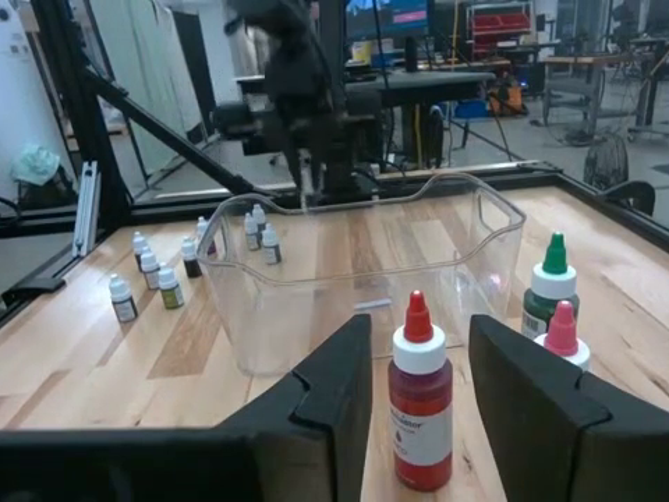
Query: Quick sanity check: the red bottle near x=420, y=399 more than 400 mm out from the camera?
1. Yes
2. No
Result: 2
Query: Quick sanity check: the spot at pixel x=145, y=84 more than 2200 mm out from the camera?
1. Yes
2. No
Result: 1
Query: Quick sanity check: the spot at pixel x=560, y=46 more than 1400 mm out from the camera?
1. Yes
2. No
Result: 1
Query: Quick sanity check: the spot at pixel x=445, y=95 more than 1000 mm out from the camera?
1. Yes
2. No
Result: 1
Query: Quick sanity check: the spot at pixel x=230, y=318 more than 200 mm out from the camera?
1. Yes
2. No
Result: 1
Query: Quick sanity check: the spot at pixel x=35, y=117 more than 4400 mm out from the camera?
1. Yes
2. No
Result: 2
